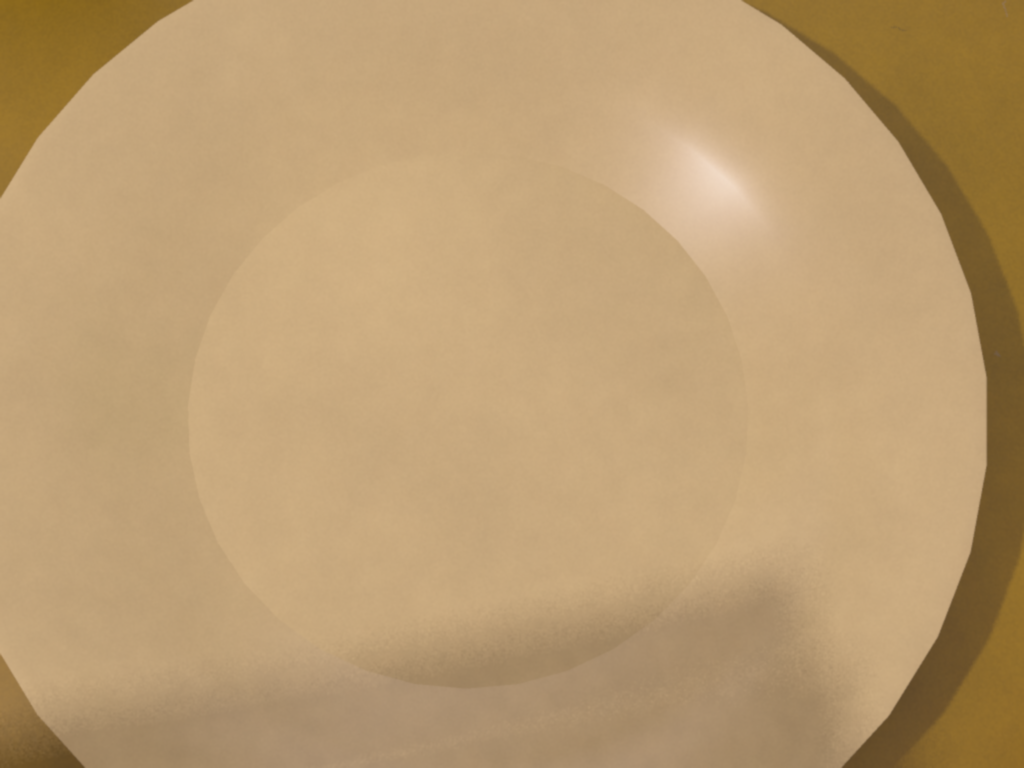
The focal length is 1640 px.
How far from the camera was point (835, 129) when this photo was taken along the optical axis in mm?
335

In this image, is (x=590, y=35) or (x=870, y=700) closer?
(x=870, y=700)

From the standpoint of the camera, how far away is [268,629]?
319mm

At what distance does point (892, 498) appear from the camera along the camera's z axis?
31.6cm

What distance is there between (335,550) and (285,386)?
36mm

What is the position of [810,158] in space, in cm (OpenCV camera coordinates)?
(6.1, -4.6, 33.7)

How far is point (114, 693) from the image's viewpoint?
0.30m

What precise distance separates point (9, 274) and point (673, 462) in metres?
0.14

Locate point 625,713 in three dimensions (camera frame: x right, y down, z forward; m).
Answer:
(0.021, 0.062, 0.311)

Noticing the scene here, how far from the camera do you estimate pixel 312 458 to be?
33.0 cm

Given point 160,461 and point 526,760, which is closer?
point 526,760

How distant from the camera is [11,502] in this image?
0.31 m

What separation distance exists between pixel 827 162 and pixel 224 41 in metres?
0.13

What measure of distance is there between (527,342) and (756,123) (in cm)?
6.6

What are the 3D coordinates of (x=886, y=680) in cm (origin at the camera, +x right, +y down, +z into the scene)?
(6.8, 5.4, 29.9)

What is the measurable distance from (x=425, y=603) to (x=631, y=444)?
0.05m

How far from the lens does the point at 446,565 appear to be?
32.4 centimetres

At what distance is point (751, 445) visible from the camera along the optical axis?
0.33 metres

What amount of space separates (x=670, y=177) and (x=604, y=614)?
0.09m

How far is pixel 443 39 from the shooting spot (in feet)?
1.14
